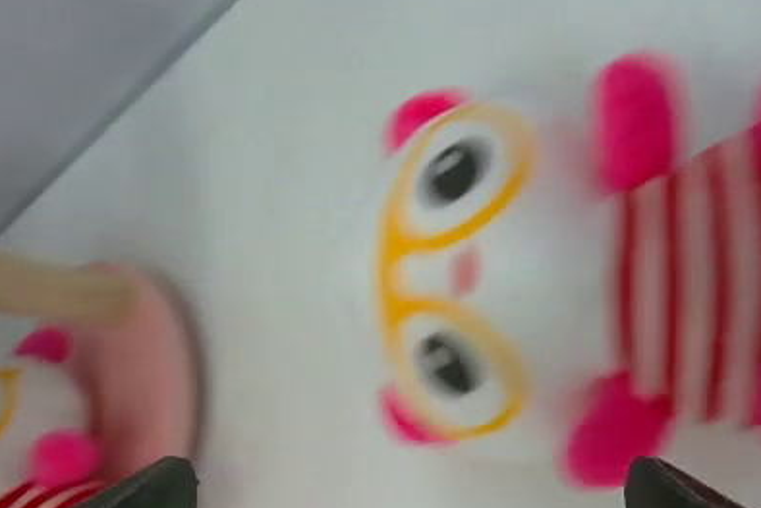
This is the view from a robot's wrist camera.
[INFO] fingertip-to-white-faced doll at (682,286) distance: 10 cm
